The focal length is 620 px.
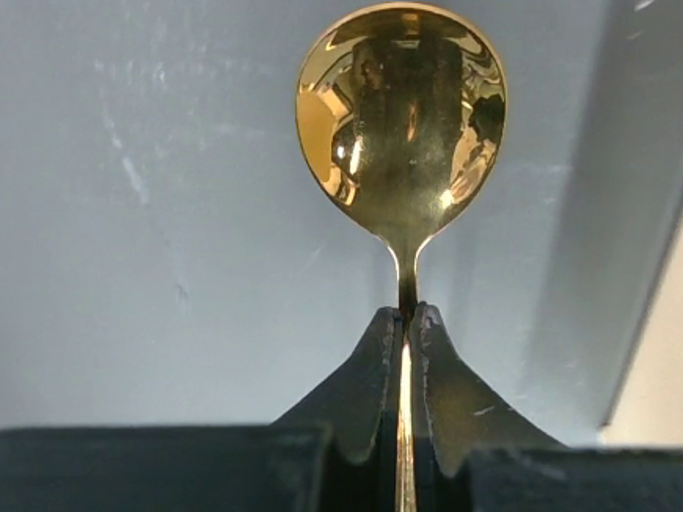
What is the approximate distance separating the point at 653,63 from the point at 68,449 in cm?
13.9

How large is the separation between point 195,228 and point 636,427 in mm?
134

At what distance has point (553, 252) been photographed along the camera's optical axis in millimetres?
159

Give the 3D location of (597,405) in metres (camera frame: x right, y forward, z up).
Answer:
(0.079, 0.184, -0.047)

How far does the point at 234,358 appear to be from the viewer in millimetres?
192

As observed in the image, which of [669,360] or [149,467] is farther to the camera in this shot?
[669,360]

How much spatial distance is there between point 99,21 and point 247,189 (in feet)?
0.166

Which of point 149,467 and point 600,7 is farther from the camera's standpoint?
point 600,7

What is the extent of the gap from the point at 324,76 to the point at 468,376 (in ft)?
0.203

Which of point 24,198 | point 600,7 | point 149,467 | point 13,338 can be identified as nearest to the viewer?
point 149,467

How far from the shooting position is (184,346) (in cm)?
19.2

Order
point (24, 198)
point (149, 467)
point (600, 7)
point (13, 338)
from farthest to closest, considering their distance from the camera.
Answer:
1. point (13, 338)
2. point (24, 198)
3. point (600, 7)
4. point (149, 467)

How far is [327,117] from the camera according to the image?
121mm

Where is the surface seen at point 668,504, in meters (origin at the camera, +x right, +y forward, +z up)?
(0.017, 0.030, -0.013)

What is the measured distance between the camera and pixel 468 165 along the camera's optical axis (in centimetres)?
12.0

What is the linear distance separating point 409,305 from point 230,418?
0.094m

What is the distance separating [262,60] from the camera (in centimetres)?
14.3

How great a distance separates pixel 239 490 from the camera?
3.3cm

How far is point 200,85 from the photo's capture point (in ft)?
0.487

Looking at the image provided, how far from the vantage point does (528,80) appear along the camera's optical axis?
0.137 m

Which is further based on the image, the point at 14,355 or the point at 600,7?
the point at 14,355

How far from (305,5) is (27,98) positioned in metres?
0.073

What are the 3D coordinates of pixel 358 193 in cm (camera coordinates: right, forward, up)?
(0.4, 12.8, 1.3)
